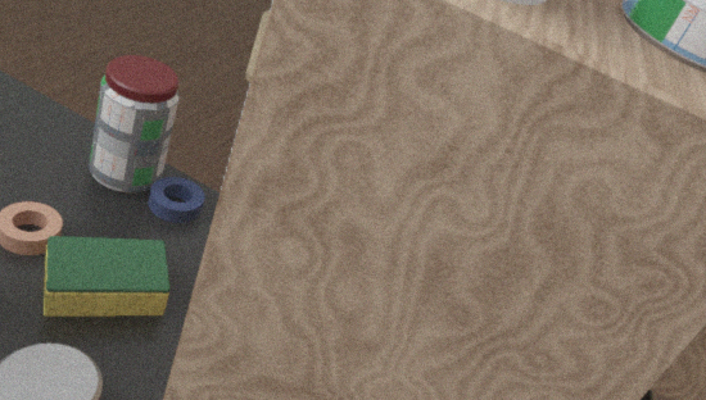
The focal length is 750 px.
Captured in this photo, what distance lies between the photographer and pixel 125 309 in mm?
744

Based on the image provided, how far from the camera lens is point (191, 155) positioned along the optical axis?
2.332m

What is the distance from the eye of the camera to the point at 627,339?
42.6cm

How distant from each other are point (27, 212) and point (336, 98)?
1.700 ft

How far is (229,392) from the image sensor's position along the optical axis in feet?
1.783

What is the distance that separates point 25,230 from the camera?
0.799m

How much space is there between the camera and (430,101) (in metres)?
0.380

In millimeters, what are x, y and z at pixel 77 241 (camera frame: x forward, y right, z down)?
(754, -265, 40)

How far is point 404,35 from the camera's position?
36.5cm

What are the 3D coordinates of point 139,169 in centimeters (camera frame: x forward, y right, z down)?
(86.4, -23.7, -3.4)

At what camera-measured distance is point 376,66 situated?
37.8 cm
